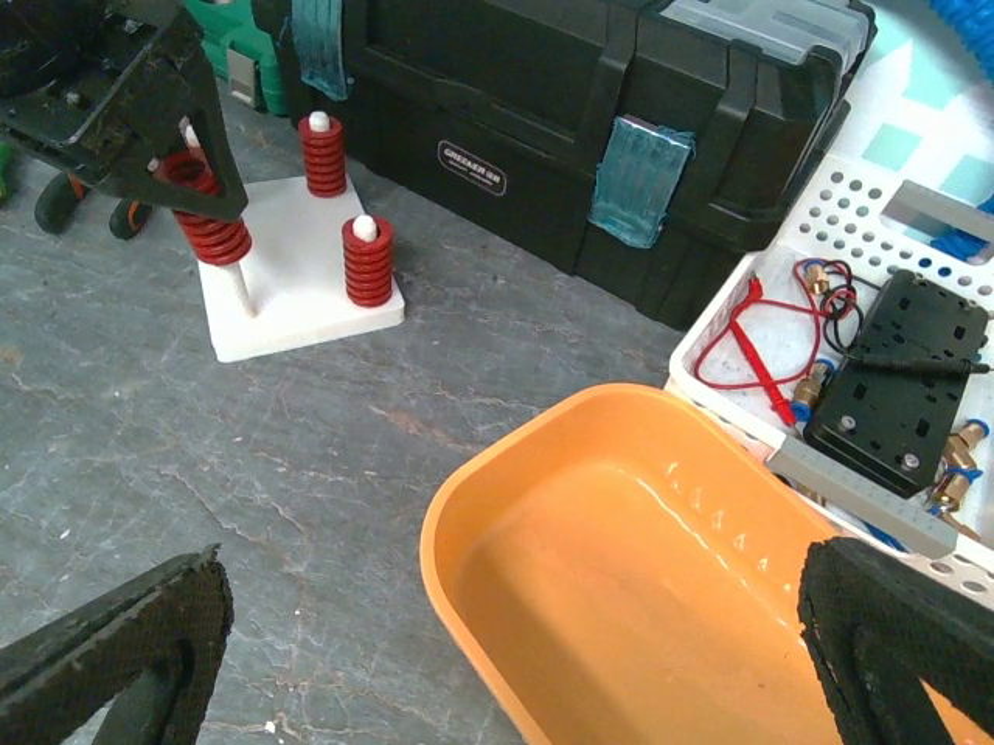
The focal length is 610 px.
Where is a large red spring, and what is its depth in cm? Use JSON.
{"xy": [367, 256], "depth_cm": 35.6}
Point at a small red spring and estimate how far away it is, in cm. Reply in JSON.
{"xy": [322, 135], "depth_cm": 41.5}
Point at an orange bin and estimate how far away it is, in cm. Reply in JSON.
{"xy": [612, 557], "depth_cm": 31.4}
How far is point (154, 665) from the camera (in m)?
0.080
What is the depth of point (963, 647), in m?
0.061
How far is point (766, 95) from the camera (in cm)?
30.0
